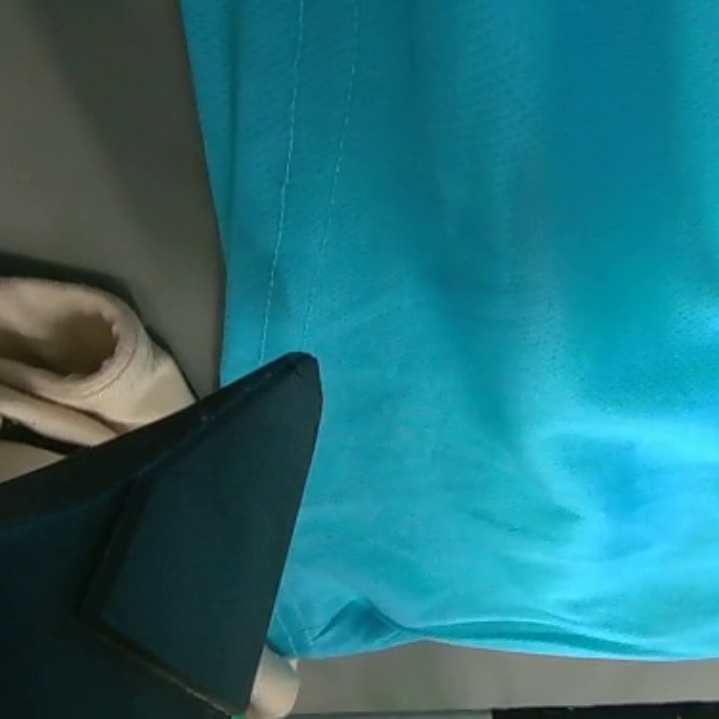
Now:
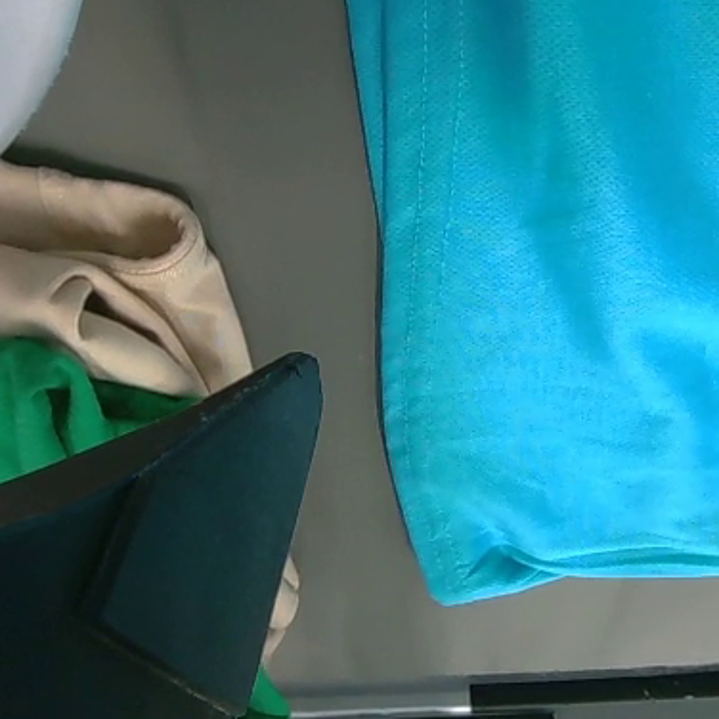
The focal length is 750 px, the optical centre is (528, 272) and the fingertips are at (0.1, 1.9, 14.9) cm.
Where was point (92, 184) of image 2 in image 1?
out of view
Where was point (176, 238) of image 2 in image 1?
[110, 350]
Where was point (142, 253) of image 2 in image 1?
[70, 365]
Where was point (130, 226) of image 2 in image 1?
[53, 328]
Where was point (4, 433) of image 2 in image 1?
out of view
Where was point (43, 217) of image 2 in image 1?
out of view
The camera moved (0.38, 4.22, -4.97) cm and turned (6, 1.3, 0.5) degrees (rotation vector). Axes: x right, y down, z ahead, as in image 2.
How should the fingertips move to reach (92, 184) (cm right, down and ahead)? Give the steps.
Match in image 1: out of view, so can't triangulate
Depth by eye ~ 19.6 cm
Right of the camera = (x - centre x) * depth / focal length = (92 - 528) * 19.6 / 750 = -11.4 cm
Down from the camera = (y - centre y) * depth / focal length = (184 - 272) * 19.6 / 750 = -2.3 cm
Offset = (right, down, depth) - fingertips = (-11.4, -2.3, 19.6) - (0.1, 1.9, 14.9) = (-11.5, -4.2, 4.7) cm
If I closed now, would that point be between the fingertips? no
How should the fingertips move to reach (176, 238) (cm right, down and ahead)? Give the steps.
Match in image 1: (110, 350)
Lens distortion: small
Without the rotation = (110, 350) rotated by (-6, -1.3, -0.5) degrees = (81, 436)
Disparity in y = 436 - 238 = 198 px
Pixels from centre = 436 - 272 = 164 px
Depth = (focal length * move down - pixels from centre * move ahead) / disparity = (750 * 4.22 - 164 * (-4.97)) / 198 = (3165 - (-815.08)) / 198 = 3980.08 / 198 = 20.1 cm
Right of the camera = (x - centre x) * depth / focal length = (176 - 528) * 20.1 / 750 = -9.4 cm
Down from the camera = (y - centre y) * depth / focal length = (238 - 272) * 20.1 / 750 = -0.9 cm
Offset = (right, down, depth) - fingertips = (-9.4, -0.9, 20.1) - (0.1, 1.9, 14.9) = (-9.5, -2.8, 5.2) cm
If I closed now, would that point be between the fingertips? no
